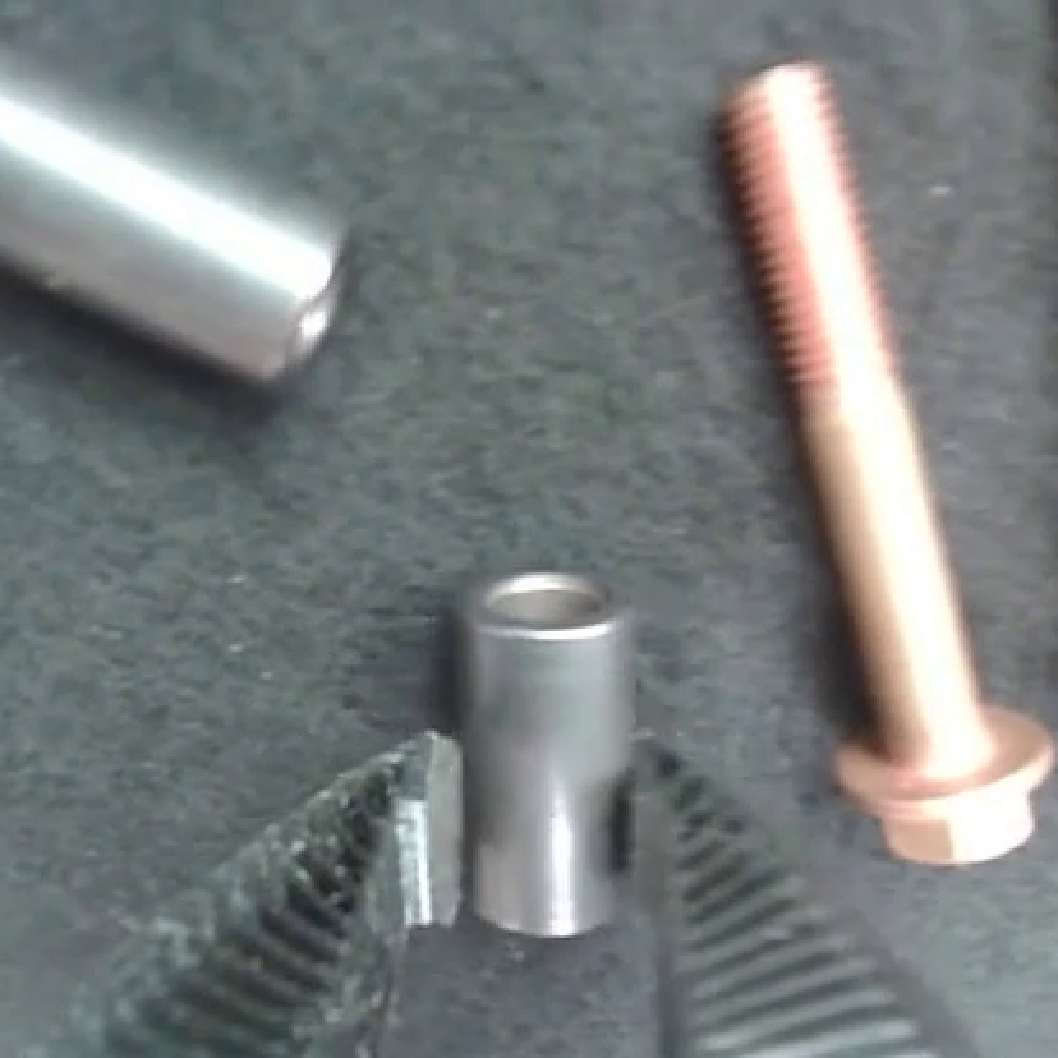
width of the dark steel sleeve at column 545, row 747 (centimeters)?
1.9 cm

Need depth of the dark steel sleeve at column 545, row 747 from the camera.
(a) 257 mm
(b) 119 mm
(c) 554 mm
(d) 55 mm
(b) 119 mm

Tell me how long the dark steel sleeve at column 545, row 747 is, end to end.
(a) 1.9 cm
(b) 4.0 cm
(b) 4.0 cm

